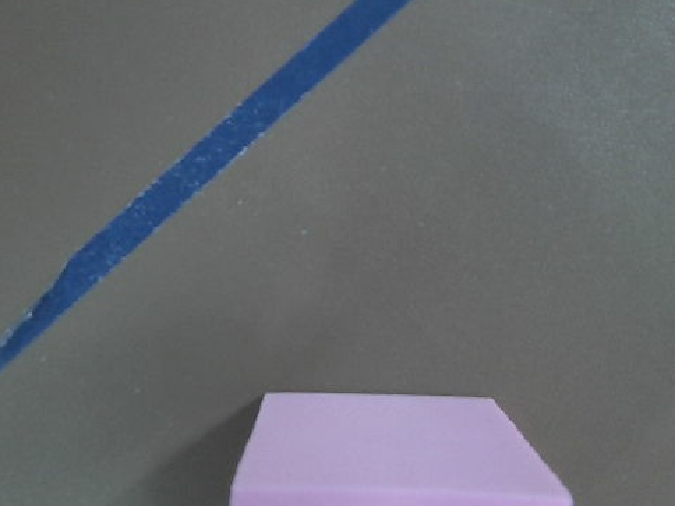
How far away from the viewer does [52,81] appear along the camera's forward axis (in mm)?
174

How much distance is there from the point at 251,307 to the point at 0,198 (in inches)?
2.95

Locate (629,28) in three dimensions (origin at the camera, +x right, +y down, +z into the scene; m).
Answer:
(0.079, -0.061, 0.178)

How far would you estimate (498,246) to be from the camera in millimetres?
179

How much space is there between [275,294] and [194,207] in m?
0.033

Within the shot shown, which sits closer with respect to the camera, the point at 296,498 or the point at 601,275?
the point at 296,498

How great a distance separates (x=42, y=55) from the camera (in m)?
0.174

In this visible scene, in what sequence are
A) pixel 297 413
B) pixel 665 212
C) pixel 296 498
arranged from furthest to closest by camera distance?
pixel 665 212, pixel 297 413, pixel 296 498

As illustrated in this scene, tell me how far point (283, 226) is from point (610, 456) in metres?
0.113

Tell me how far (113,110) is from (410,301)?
97 millimetres

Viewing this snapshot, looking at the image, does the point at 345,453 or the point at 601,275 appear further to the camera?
the point at 601,275

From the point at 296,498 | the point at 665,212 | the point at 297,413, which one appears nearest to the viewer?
the point at 296,498

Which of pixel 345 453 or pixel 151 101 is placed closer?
pixel 345 453

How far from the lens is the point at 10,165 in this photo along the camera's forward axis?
175mm

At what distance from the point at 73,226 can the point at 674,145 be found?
167 mm

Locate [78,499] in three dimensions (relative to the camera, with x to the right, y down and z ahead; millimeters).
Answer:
(-73, 70, 179)

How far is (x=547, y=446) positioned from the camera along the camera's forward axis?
182 millimetres

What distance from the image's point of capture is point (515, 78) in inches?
6.99

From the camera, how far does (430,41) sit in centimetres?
17.6

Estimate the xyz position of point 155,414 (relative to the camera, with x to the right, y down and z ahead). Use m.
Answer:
(-0.051, 0.045, 0.179)

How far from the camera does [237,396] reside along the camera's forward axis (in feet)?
0.588

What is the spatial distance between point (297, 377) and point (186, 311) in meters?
0.036

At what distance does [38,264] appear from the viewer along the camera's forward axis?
0.578 ft
